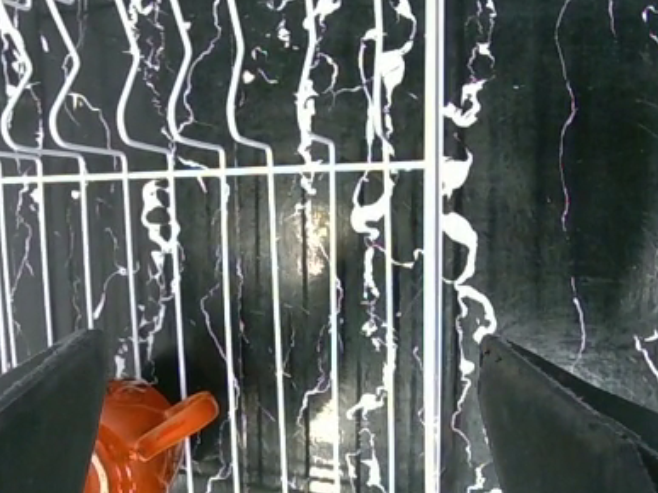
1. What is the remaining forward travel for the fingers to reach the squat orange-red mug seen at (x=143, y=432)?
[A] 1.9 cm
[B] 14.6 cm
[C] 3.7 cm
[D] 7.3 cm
D
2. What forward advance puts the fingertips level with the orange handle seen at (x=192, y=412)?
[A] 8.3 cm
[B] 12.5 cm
A
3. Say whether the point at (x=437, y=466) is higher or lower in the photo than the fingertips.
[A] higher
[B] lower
B
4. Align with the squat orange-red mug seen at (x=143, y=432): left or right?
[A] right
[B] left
B
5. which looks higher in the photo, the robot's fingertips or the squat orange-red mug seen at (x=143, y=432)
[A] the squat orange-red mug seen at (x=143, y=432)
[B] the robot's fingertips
B
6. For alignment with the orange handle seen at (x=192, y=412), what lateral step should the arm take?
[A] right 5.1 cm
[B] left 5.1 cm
B
